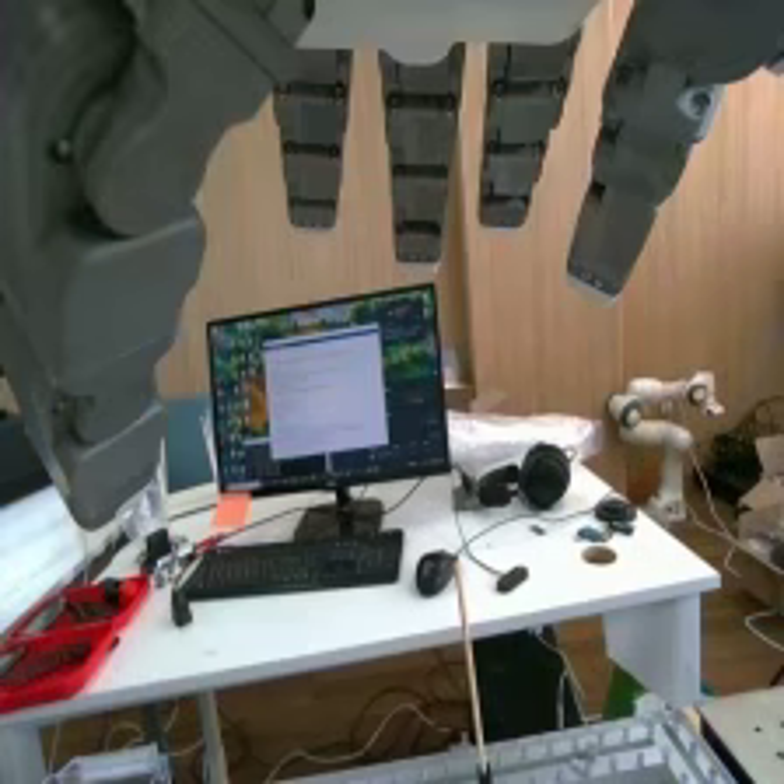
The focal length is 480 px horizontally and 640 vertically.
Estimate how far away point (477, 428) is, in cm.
114.9
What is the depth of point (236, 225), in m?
2.526
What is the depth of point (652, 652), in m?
0.794
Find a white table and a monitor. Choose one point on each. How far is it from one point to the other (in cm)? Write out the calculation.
White table: pixel (316, 628), depth ≈ 79.5 cm
Monitor: pixel (330, 393), depth ≈ 108.1 cm
Difference in the image plane ≈ 29.3 cm
Depth difference = 108.1 − 79.5 = 28.6 cm
Distance = √(difference in the image plane² + depth difference²) = √(29.3² + 28.6²) = 40.9 cm
